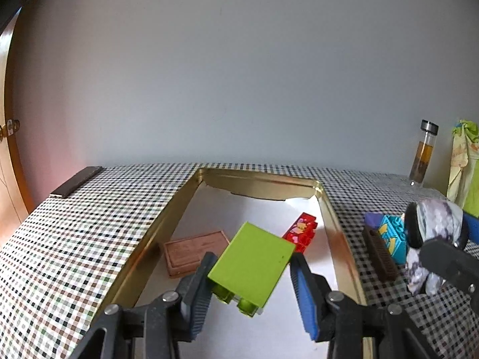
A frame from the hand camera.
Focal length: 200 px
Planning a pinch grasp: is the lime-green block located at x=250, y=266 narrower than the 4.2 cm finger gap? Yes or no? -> yes
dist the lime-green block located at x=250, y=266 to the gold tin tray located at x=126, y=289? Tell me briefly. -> I'd say 11.0 cm.
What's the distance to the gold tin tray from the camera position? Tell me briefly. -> Somewhere near 12.7 cm.
